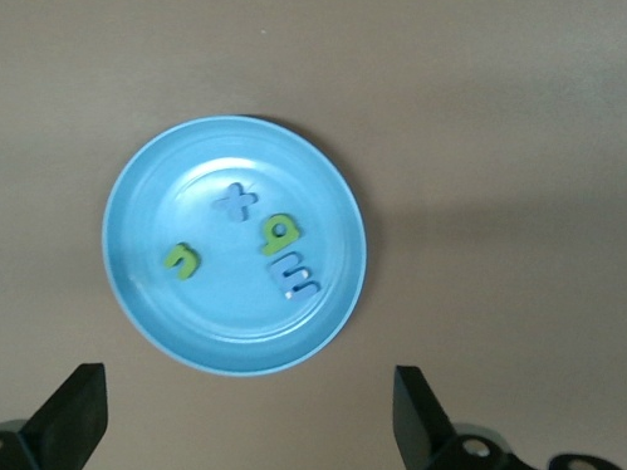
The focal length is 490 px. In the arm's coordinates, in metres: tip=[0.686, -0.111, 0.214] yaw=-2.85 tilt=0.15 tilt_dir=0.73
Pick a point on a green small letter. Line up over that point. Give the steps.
Green small letter: pixel (279, 233)
Going straight down, the gripper lands at: (304, 248)
Offset right in the picture ≈ -0.018 m
Offset up in the picture ≈ 0.012 m
Picture right, in the arm's axes = (cos(yaw), sin(yaw)) = (cos(-2.85), sin(-2.85)) = (-0.958, -0.287)
Picture up, in the arm's axes = (-sin(yaw), cos(yaw)) = (0.287, -0.958)
Move = offset right × picture right + offset up × picture up = -0.018 × (-0.958, -0.287) + 0.012 × (0.287, -0.958) = (0.021, -0.006) m
Goal = tip + move = (0.686, -0.111) + (0.021, -0.006) = (0.707, -0.117) m
Length of the move = √(0.021² + (-0.006)²) = 0.022 m
Lined up before moving (within 0.02 m)? 0.022 ≥ 0.02, so no
